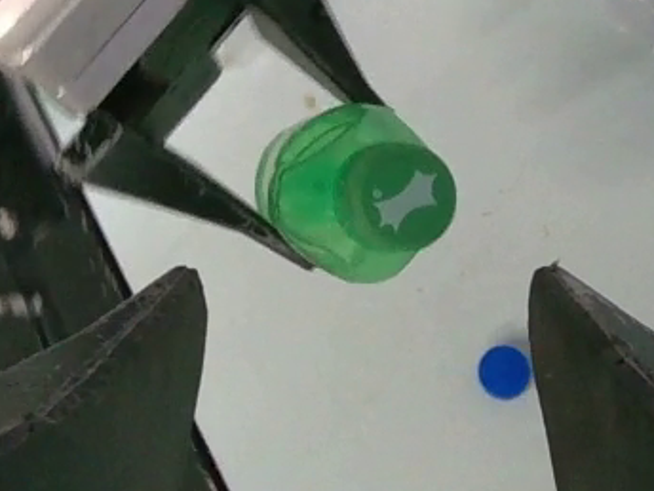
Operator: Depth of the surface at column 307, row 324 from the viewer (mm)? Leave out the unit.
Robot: 515
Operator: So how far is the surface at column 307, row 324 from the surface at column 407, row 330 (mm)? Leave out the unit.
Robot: 63
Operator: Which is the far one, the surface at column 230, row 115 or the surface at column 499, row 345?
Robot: surface at column 230, row 115
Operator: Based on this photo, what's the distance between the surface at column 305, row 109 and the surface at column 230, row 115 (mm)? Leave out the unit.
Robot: 53
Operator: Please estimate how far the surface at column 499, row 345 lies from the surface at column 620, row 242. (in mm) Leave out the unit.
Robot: 95
